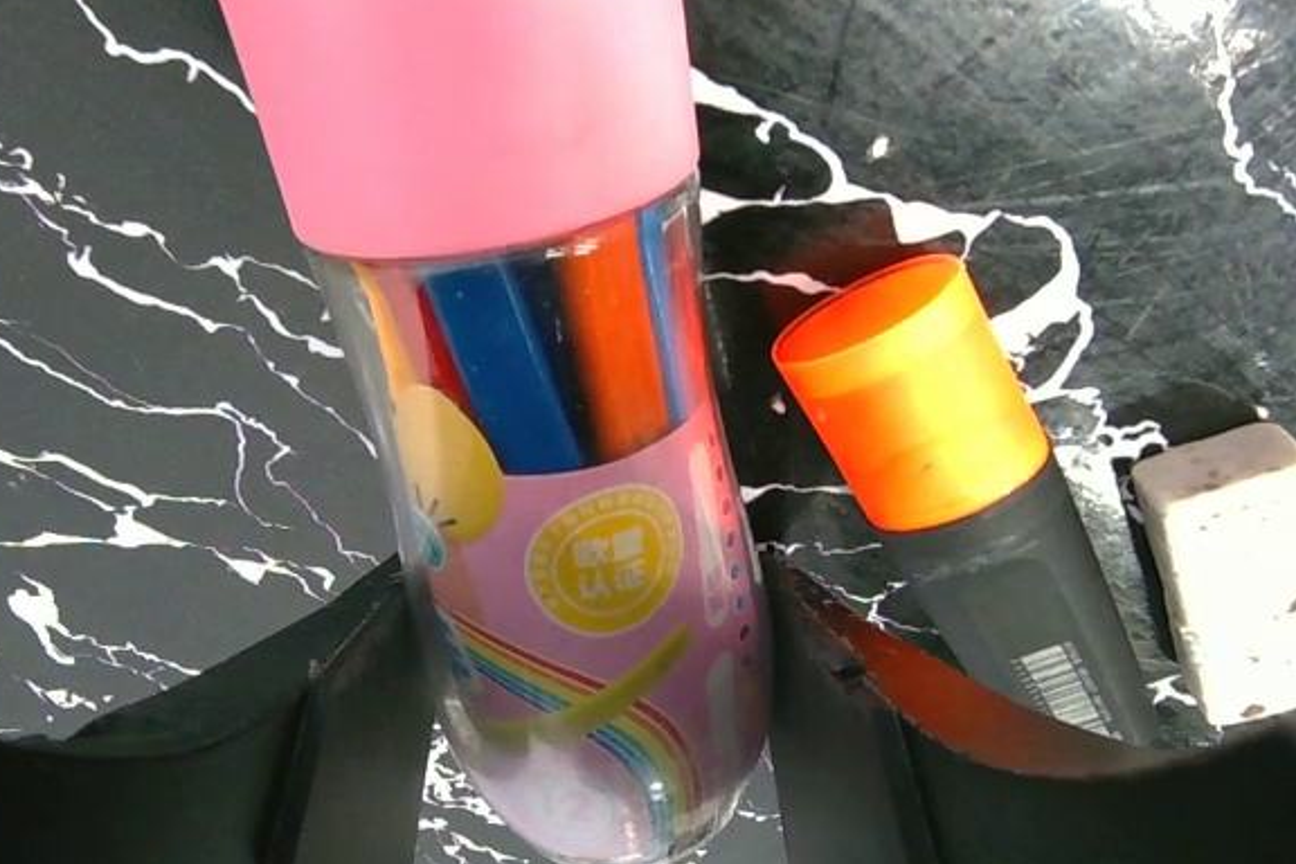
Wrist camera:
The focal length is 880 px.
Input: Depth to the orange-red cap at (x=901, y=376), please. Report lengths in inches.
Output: 4.3
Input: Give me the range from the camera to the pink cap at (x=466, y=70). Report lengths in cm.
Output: 7.4
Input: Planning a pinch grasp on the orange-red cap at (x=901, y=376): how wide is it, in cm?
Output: 2.5
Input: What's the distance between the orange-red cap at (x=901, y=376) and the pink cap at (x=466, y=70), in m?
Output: 0.064
